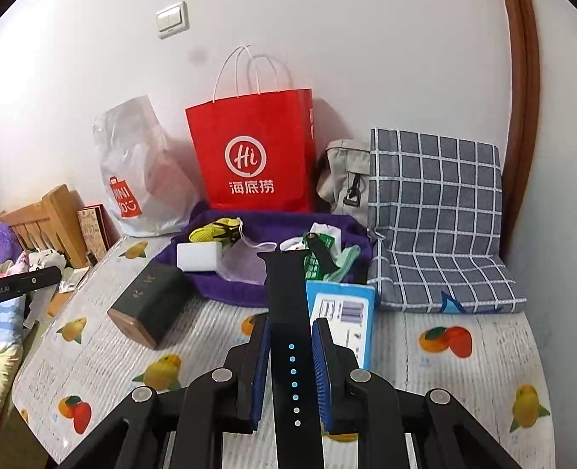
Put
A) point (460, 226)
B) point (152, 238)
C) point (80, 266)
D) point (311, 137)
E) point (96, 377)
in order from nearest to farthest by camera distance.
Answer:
point (96, 377) < point (460, 226) < point (311, 137) < point (152, 238) < point (80, 266)

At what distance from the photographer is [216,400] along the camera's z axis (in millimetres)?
63

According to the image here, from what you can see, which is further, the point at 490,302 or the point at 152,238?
the point at 152,238

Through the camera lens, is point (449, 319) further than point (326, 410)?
Yes

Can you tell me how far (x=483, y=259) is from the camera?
386 millimetres

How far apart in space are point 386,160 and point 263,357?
0.382 meters

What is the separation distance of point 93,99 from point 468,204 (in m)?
1.021

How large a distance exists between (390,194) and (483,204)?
18.7 cm

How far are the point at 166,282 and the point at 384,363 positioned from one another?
321 mm

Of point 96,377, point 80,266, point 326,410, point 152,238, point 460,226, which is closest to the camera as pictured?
point 326,410

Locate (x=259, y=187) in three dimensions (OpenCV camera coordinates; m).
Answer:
(-0.058, -0.094, 0.519)

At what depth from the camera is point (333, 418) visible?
0.194 ft

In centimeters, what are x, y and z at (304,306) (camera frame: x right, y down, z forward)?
(0.8, 3.6, 12.7)

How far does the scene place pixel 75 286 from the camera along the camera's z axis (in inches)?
28.08

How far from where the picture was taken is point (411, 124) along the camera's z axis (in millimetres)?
496

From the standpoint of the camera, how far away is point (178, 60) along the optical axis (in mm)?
499

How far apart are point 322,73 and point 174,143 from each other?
1.351ft

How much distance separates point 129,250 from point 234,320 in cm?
36.8

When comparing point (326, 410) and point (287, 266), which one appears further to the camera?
point (287, 266)

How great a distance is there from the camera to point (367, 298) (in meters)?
0.297

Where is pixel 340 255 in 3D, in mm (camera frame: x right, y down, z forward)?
(82, 32, 408)

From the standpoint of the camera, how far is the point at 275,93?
0.413 meters

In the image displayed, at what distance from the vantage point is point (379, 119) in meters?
0.508
